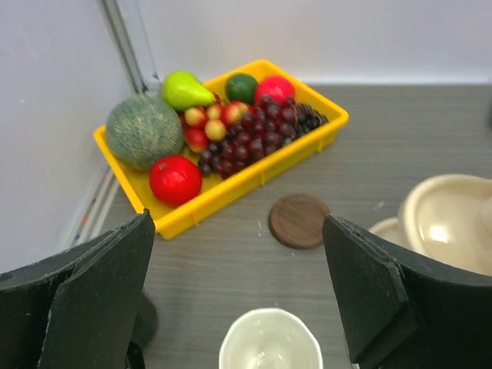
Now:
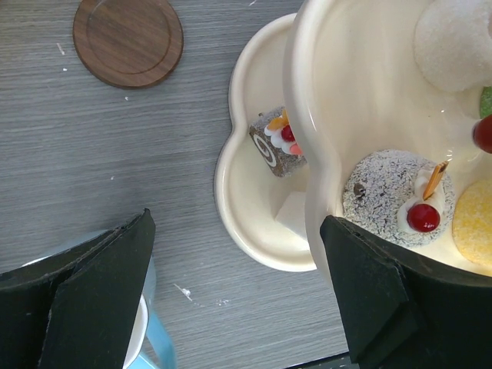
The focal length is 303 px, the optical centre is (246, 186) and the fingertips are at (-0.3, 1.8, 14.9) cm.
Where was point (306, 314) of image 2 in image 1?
out of view
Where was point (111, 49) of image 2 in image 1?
[290, 225]
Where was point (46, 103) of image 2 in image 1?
[245, 251]
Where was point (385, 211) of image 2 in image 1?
out of view
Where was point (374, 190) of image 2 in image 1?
out of view
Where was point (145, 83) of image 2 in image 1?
[307, 243]
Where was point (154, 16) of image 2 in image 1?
[316, 210]
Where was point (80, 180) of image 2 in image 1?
[256, 302]
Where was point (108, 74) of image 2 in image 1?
[286, 237]
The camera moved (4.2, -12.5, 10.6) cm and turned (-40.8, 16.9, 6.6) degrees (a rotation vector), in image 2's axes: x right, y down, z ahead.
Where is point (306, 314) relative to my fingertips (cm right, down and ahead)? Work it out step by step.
Same point in image 1: out of view, so can't triangulate
Depth by eye: about 30.9 cm
Right of the camera = (x - centre x) * depth / focal length = (306 - 246) * 30.9 / 303 = 6.1 cm
Down from the camera = (y - centre y) * depth / focal length = (314 - 186) * 30.9 / 303 = 13.1 cm
Offset = (right, down, depth) - fingertips = (6.1, 13.1, 30.9) - (-0.3, 1.8, 14.9) = (6.4, 11.3, 16.0) cm
If I closed now, would that point be between the fingertips? no
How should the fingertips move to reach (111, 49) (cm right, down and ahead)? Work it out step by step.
Same point in image 1: (290, 225)
Lens distortion: small
With the camera's turn undone = (290, 225) rotated by (40.8, -16.9, -6.6) degrees = (186, -17)
Parallax in x = 186 - 111 = 75 px
Pixels from centre = 186 - 246 = -60 px
Depth = (focal length * move right - pixels from centre * move ahead) / parallax = (303 * 4.2 - (-60) * 10.6) / 75 = (1272.6 - (-636)) / 75 = 1908.6 / 75 = 25.4 cm
Right of the camera: about -11.6 cm
Down from the camera: about -11.6 cm
Offset = (right, down, depth) - fingertips = (-11.6, -11.6, 25.4) - (-0.3, 1.8, 14.9) = (-11.3, -13.4, 10.5) cm
If I closed now, would that point be between the fingertips? no
